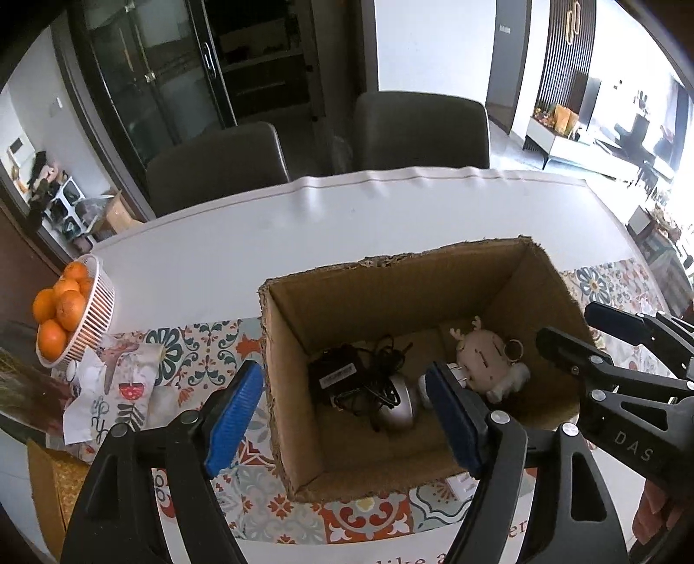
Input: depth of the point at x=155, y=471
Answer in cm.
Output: 23.2 centimetres
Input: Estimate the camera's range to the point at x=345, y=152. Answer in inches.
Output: 55.7 inches
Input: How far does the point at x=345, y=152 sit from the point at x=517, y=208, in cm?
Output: 123.9 centimetres
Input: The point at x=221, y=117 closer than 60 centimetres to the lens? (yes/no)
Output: no
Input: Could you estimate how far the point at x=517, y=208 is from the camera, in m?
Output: 0.428 metres
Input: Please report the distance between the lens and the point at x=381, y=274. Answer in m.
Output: 0.198 metres
